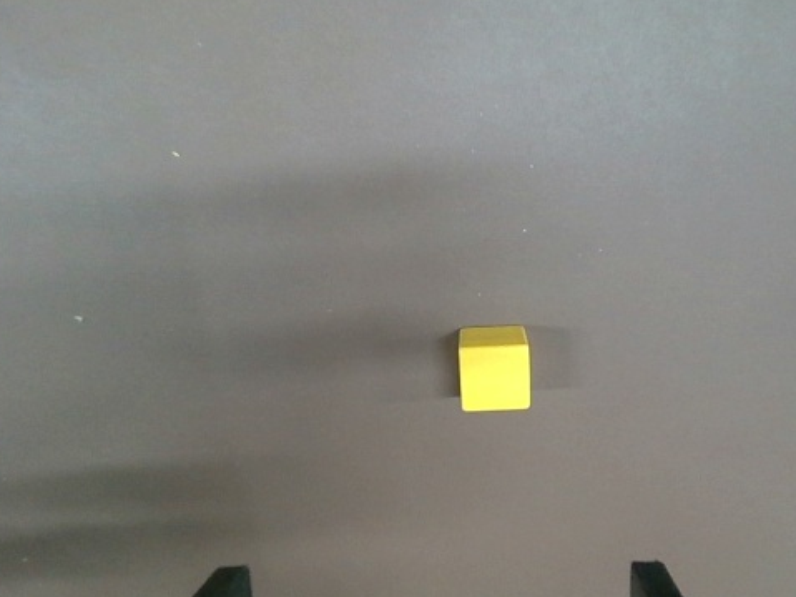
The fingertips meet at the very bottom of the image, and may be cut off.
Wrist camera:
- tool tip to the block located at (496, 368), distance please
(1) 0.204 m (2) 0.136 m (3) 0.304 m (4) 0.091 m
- (3) 0.304 m
